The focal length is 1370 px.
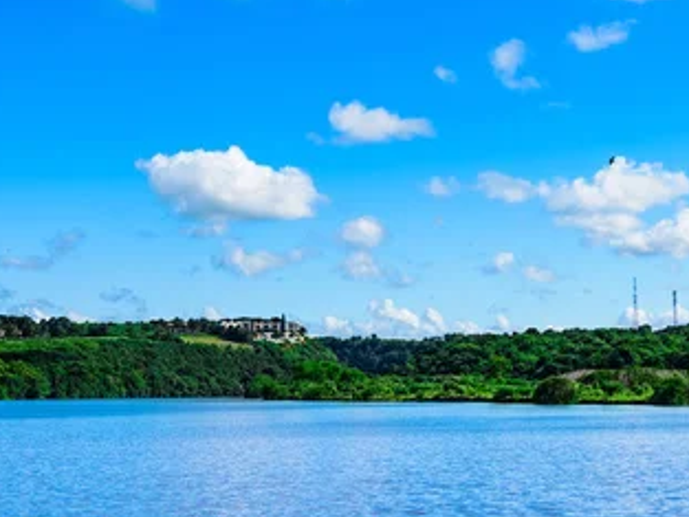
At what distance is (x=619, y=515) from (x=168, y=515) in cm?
1876

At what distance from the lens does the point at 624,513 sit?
56.6 m

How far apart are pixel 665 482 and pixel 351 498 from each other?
1690 centimetres

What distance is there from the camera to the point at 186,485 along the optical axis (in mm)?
74339

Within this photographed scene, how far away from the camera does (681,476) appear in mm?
74485

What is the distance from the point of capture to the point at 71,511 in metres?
60.5

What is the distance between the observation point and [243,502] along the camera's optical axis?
64.2m

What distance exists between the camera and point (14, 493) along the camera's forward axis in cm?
6894

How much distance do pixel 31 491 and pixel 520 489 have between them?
2458 centimetres

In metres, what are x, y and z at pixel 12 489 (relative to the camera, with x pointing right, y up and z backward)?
(-17.18, -11.93, -71.58)

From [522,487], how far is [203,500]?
15910 millimetres

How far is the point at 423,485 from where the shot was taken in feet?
235

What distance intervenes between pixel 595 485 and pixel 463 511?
14.3 m

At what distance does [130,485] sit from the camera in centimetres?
7434

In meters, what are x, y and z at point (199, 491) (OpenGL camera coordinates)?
(-7.37, -11.83, -70.32)

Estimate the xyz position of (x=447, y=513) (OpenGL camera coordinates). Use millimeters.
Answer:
(4270, -10527, -57203)

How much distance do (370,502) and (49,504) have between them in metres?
14.7

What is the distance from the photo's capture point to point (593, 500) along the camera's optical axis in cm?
6206
